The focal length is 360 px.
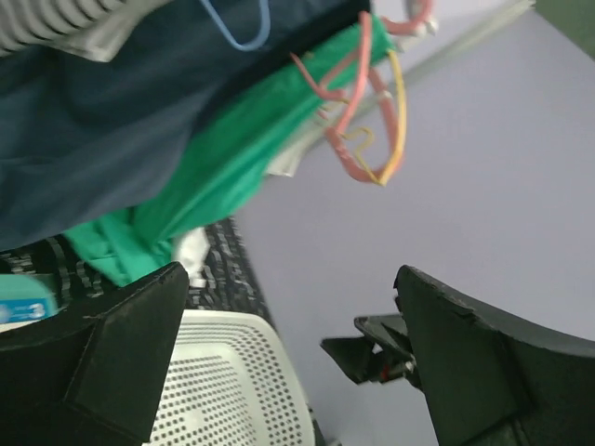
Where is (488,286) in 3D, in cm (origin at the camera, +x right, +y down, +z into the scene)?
(42.6, 13.5, 80.7)

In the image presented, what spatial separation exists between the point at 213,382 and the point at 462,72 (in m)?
0.947

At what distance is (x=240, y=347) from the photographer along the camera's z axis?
64.6 cm

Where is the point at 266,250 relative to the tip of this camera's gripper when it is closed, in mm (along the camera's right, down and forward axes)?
(-92, 50, 897)

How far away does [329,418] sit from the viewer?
2.859 feet

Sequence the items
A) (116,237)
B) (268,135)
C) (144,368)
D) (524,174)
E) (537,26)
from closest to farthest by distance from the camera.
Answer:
(144,368) < (268,135) < (116,237) < (524,174) < (537,26)

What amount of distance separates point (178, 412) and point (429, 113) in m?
0.888

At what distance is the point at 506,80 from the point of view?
0.902 metres

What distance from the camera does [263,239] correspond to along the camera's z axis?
1058 mm

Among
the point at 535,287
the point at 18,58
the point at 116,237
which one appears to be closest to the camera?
the point at 18,58

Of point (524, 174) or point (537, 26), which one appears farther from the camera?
point (537, 26)

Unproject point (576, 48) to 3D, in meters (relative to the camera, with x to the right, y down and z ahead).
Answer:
(0.664, -0.424, 0.857)

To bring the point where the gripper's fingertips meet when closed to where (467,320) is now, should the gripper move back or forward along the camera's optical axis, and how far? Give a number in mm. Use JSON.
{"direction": "back", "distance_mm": 56}

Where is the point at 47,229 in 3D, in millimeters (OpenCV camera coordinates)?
(-255, 4, 364)

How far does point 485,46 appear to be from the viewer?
0.941 m

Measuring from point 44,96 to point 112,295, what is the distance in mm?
352

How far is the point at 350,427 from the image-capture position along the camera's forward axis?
850 millimetres

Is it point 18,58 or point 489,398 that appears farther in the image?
point 18,58

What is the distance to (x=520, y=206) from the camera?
821mm

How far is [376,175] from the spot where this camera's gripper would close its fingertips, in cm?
25.6

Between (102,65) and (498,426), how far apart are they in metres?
0.399

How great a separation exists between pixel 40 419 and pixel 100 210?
0.350 metres

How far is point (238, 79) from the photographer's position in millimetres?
369

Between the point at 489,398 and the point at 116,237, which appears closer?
the point at 489,398

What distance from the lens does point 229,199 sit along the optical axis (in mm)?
476

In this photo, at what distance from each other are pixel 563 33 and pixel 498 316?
1.097 metres

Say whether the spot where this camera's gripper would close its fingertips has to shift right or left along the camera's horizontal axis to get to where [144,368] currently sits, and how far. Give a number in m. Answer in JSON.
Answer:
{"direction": "left", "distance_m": 0.044}
